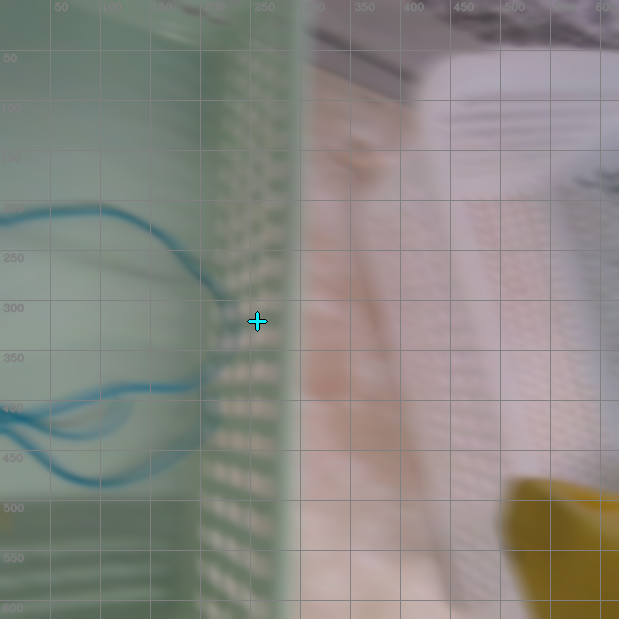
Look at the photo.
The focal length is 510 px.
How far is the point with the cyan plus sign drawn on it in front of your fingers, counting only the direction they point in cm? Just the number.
12.5
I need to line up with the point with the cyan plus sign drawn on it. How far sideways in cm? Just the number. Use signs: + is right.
+0.2
